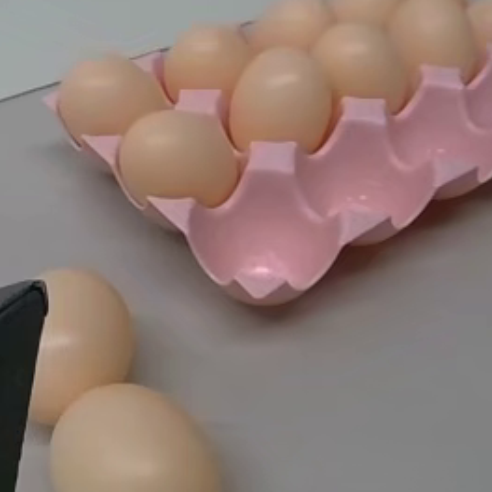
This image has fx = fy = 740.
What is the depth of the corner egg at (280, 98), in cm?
28.1
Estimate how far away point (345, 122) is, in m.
0.27
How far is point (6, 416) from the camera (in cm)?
8.5
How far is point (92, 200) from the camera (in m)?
0.29
